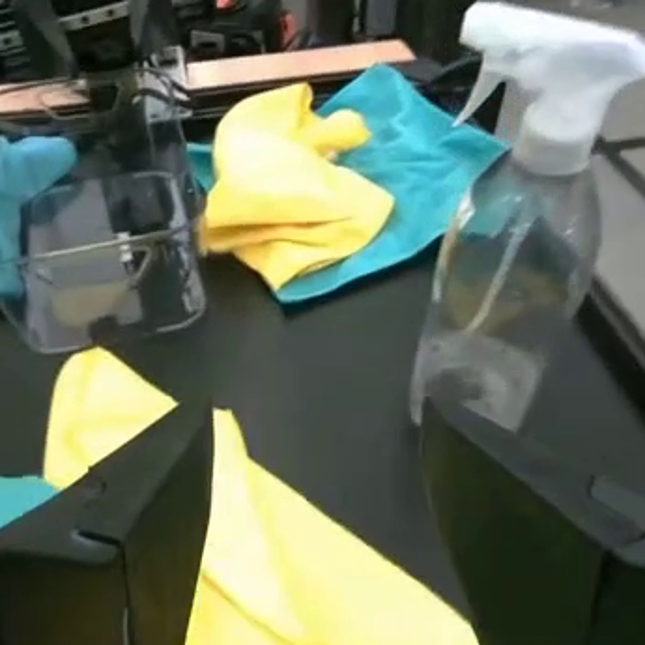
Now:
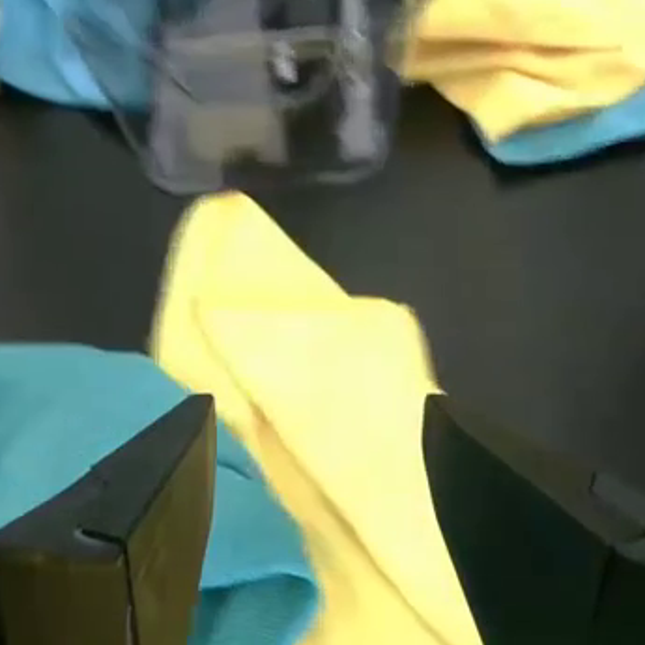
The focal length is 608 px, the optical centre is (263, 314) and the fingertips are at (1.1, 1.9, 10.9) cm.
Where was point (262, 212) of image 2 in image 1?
[116, 358]
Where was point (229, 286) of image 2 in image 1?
[96, 416]
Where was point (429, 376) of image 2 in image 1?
[249, 458]
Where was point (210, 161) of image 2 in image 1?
[77, 327]
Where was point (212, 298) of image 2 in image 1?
[82, 427]
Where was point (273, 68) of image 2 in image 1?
[120, 258]
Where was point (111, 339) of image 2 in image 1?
[9, 470]
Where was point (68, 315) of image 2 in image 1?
out of view
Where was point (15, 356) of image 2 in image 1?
out of view
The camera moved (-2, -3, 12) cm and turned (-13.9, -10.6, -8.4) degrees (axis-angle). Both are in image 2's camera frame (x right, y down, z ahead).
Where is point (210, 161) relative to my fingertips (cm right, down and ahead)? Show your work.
In image 1: (77, 327)
Lens distortion: small
Corrected for the turn = (77, 327) rotated by (13.9, 10.6, 8.4) degrees = (202, 161)
Parallax in x = 202 - 210 = -8 px, too small to triangulate
Depth ≈ 34.5 cm
Right of the camera = (x - centre x) · depth / focal length = (210 - 263) · 34.5 / 608 = -3.0 cm
Down from the camera = (y - centre y) · depth / focal length = (161 - 314) · 34.5 / 608 = -8.7 cm
From the fingertips = (right, down, depth) - fingertips = (-3.0, -8.7, 34.5) - (1.1, 1.9, 10.9) = (-4.1, -10.6, 23.6) cm
Between the fingers? no
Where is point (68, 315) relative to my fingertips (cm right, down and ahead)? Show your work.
In image 1: out of view, so can't triangulate
Depth ≈ 32.5 cm
Right of the camera = (x - centre x) · depth / focal length = (68 - 263) · 32.5 / 608 = -10.4 cm
Down from the camera = (y - centre y) · depth / focal length = (315 - 314) · 32.5 / 608 = 0.1 cm
From the fingertips = (right, down, depth) - fingertips = (-10.4, 0.1, 32.5) - (1.1, 1.9, 10.9) = (-11.5, -1.8, 21.6) cm
Between the fingers? no
